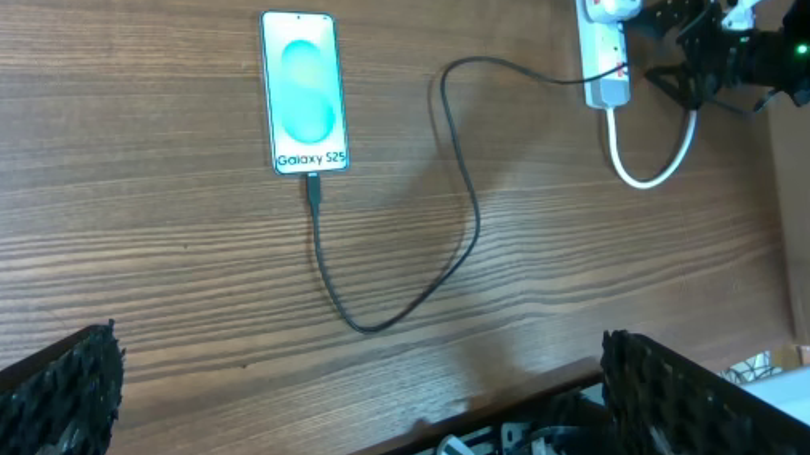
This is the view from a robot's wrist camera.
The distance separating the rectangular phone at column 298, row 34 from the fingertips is 41 centimetres.
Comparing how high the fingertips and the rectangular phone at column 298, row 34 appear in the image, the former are lower.
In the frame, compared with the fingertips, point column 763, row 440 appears lower.
